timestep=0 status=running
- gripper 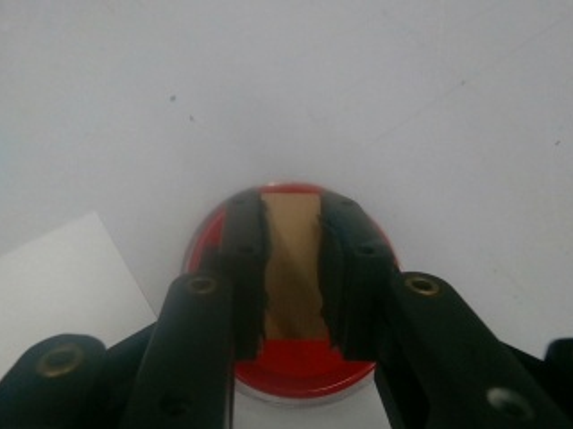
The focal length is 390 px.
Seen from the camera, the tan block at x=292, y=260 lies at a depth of 9.7 cm.
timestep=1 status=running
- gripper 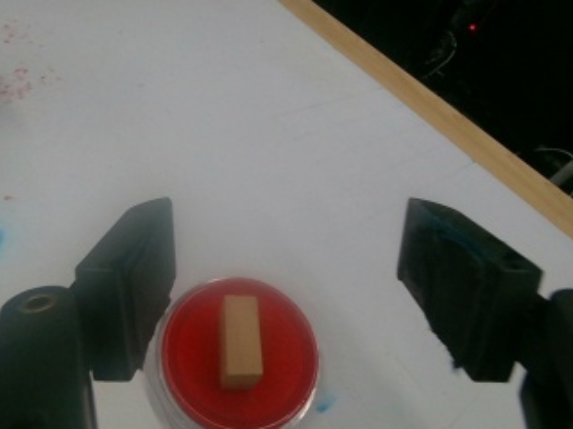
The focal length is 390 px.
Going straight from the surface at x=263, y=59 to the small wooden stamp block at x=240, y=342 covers 31.1 cm.
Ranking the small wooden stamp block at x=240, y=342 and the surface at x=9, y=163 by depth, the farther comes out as the surface at x=9, y=163.
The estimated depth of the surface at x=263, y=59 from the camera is 39.1 cm.
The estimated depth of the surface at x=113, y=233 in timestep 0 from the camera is 14.9 cm.
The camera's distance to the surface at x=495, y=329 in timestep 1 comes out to 7.5 cm.
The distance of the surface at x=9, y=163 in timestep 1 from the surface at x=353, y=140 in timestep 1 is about 26.0 cm.
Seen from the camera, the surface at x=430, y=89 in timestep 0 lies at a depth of 20.5 cm.
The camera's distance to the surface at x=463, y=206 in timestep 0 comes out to 17.8 cm.
